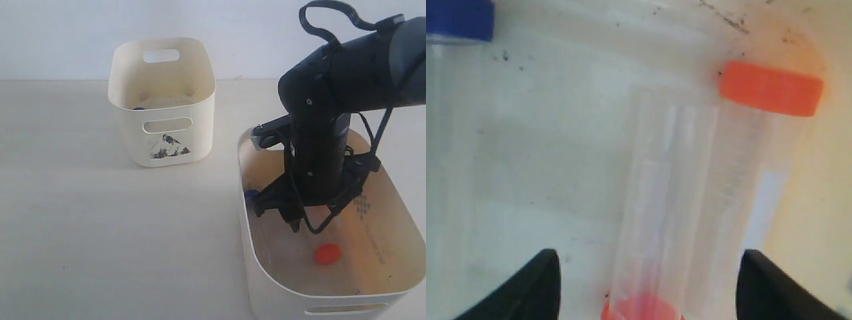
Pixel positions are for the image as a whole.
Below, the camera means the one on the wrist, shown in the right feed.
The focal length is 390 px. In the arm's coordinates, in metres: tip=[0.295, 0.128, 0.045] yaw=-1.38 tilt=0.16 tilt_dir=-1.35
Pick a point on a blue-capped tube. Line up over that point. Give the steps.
Blue-capped tube: at (435, 150)
Going straight down, the gripper lands at: (632, 210)
Gap right in the image: about -0.071 m
Gap up in the image: about 0.028 m
Image right, in the arm's axes = (cos(yaw), sin(yaw)) = (cos(-1.38), sin(-1.38)) = (0.190, -0.982)
Image up, in the arm's axes = (-sin(yaw), cos(yaw)) = (0.982, 0.190)
Move = gap right * image right + gap up * image up = -0.071 * (0.190, -0.982) + 0.028 * (0.982, 0.190) = (0.014, 0.075) m
Goal = tip + move = (0.295, 0.128) + (0.014, 0.075) = (0.309, 0.203) m
Distance to move = sqrt(0.014^2 + 0.075^2) = 0.076 m
Already lined up (within 0.02 m)? 0.076 >= 0.02, so no
